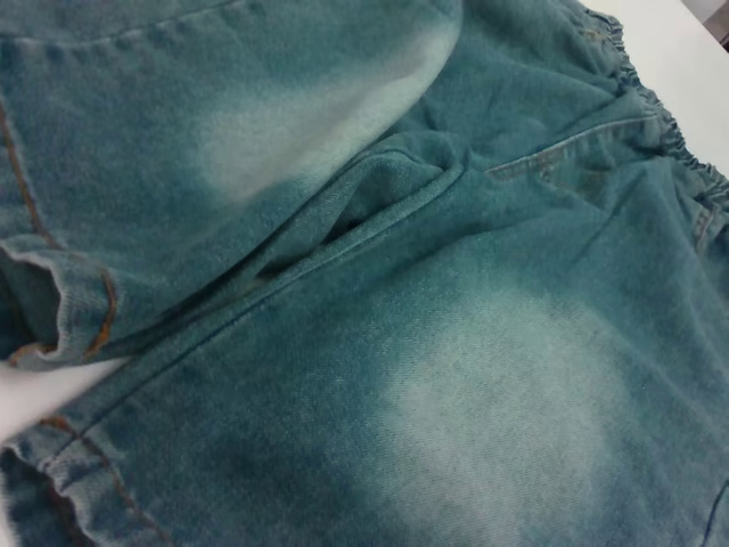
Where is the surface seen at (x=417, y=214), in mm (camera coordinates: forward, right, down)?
(298, 26, -27)

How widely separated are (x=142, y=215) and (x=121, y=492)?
10.1cm

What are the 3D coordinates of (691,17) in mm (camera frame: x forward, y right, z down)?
(752, 360, -280)

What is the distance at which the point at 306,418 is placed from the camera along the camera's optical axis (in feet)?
0.750

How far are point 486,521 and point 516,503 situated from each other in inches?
0.70

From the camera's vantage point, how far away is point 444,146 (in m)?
0.330

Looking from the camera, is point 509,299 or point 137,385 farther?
point 509,299

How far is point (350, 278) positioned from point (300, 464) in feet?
0.258

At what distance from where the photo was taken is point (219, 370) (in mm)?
222

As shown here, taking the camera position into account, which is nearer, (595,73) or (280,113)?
(280,113)

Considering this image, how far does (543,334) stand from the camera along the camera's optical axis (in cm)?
32.2

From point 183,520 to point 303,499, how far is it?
3.8 centimetres

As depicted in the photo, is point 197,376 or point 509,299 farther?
point 509,299

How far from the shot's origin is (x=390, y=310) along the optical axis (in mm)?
272

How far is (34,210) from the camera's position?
233 millimetres

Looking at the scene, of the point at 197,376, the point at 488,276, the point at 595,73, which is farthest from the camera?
the point at 595,73

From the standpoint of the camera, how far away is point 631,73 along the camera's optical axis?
523 mm

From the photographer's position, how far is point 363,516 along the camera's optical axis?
22.5 cm

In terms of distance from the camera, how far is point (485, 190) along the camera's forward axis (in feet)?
1.100

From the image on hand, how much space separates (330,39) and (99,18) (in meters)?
0.119

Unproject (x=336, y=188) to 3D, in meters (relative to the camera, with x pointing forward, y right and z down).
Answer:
(0.269, -0.008, -0.035)

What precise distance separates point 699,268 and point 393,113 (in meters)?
0.222

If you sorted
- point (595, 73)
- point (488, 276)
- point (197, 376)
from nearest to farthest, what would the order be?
point (197, 376) < point (488, 276) < point (595, 73)
